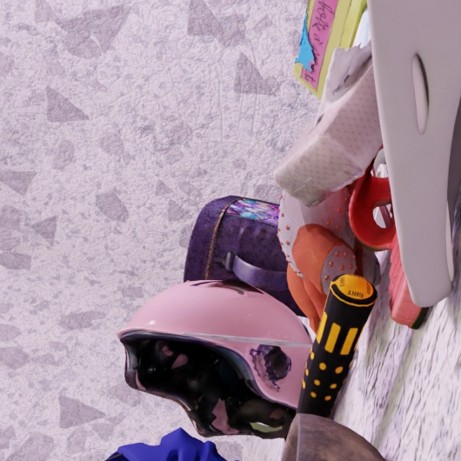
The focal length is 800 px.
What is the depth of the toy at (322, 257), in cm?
73.8
